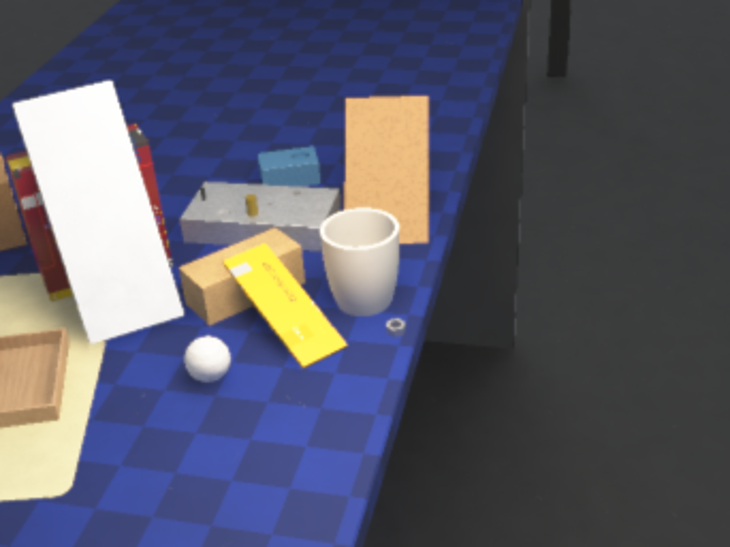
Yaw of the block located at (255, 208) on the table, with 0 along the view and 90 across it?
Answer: 76°
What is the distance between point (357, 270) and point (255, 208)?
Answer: 7.6 inches
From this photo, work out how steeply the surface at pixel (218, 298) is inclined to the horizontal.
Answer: 90°
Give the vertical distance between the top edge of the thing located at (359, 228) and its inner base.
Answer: 3.1 inches
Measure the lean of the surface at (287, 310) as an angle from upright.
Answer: 70°
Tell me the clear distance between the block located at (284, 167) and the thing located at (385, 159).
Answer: 1.7 inches
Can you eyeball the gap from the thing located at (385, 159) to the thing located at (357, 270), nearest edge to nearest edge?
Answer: 2.9 inches
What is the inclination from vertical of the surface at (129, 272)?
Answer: 32°
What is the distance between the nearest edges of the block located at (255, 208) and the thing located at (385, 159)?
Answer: 0.4 inches
